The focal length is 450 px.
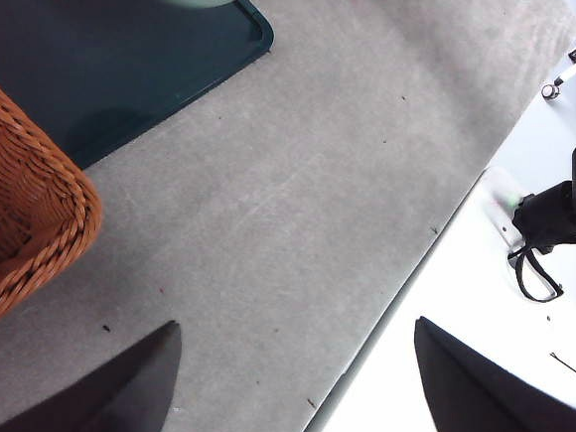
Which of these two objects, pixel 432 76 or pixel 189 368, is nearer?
pixel 189 368

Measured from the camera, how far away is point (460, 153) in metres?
0.522

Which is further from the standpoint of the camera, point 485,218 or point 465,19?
point 465,19

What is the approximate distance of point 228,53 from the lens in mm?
428

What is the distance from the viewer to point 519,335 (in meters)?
0.456

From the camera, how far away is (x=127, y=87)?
1.214 ft

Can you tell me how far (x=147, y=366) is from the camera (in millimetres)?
99

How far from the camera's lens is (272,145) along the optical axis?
414 millimetres

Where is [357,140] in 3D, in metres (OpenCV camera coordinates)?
(0.071, -0.077, 0.461)

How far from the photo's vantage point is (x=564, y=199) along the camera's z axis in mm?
455

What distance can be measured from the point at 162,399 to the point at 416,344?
66 mm

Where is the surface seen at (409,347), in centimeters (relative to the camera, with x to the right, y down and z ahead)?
(10.8, 11.6, 39.6)

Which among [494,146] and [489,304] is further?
[494,146]

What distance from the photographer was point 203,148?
382 millimetres

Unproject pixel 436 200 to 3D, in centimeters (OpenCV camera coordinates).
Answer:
(15.8, -1.7, 47.8)

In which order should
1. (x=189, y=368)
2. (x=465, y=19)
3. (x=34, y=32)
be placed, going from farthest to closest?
1. (x=465, y=19)
2. (x=34, y=32)
3. (x=189, y=368)

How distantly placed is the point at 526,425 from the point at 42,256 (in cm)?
24.1

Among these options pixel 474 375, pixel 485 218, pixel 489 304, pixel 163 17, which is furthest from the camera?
pixel 485 218

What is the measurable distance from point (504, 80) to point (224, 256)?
484 millimetres

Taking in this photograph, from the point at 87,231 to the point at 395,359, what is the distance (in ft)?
0.878

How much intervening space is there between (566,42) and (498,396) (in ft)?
2.783

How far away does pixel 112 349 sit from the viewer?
300 mm

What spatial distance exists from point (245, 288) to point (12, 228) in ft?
0.531
